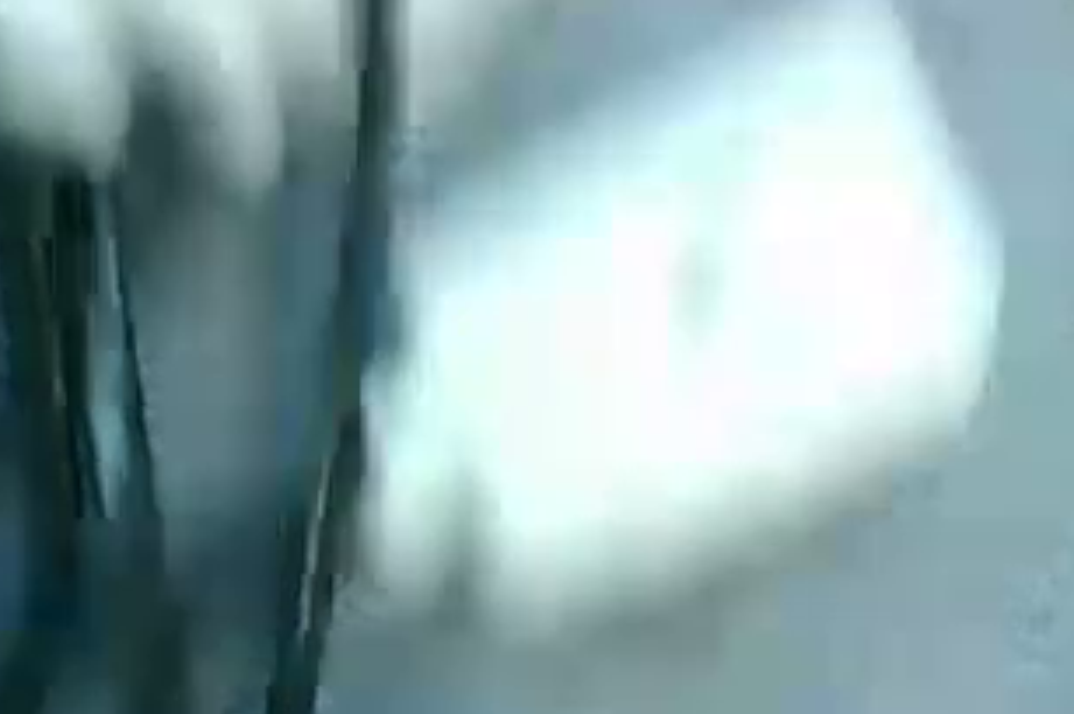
(1) Looking at the angled white plug located at 711,313, how wide is it in inches?
Solution: 2.4 inches
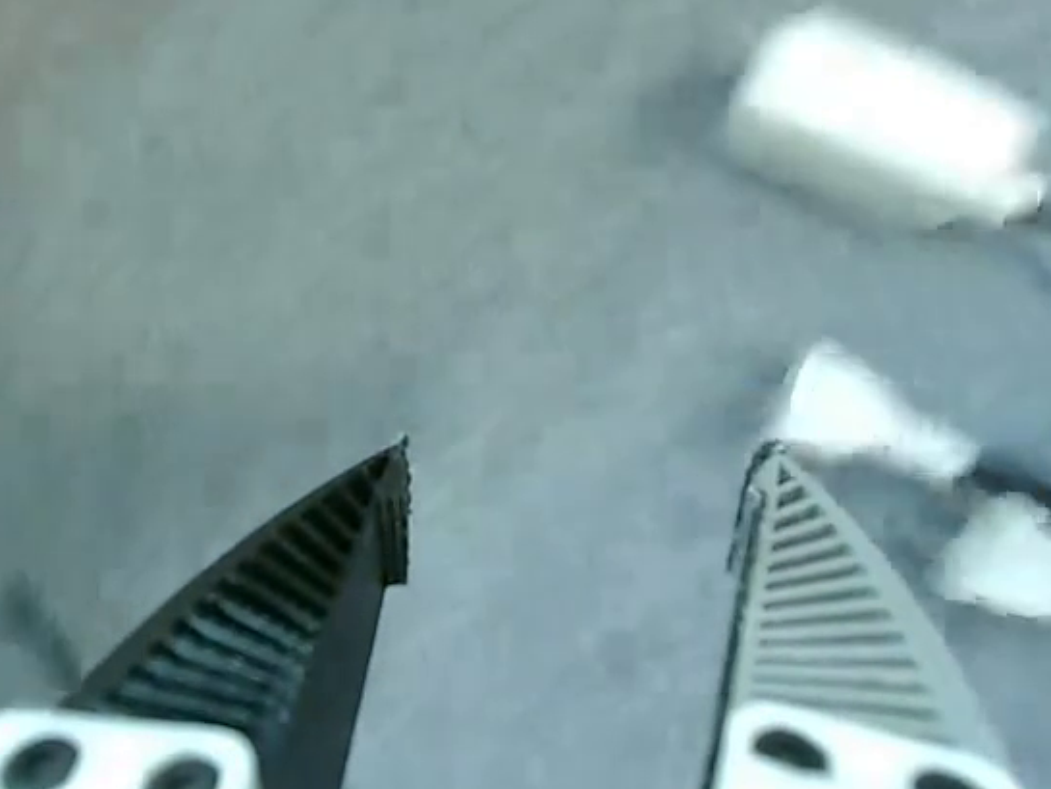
(2) Looking at the white plug block located at 847,112, how wide is it in inches?
Solution: 1.4 inches
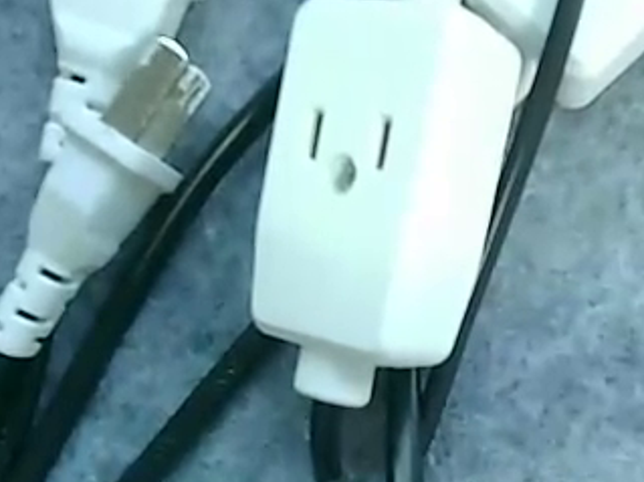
(3) Looking at the plug located at 392,119, how wide is it in inches?
Solution: 1.3 inches
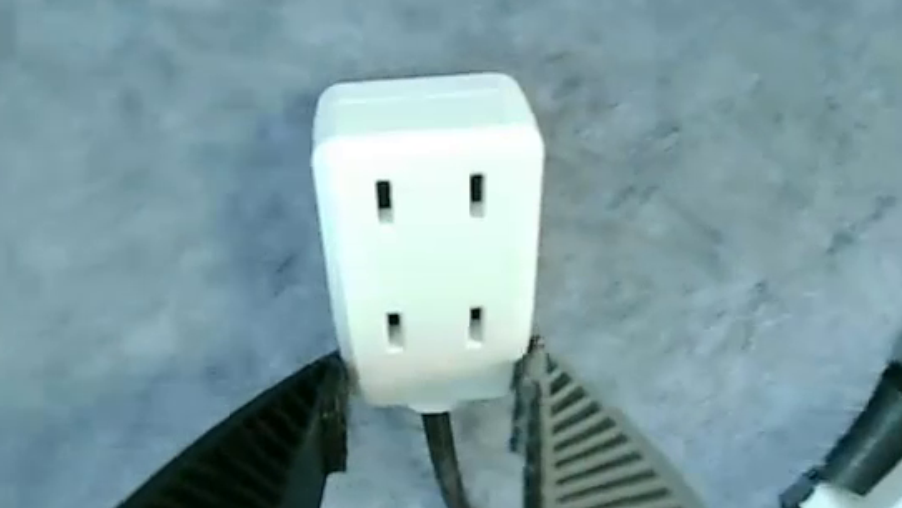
(4) Looking at the white socket block located at 428,164, how wide is it in inches?
Solution: 1.2 inches
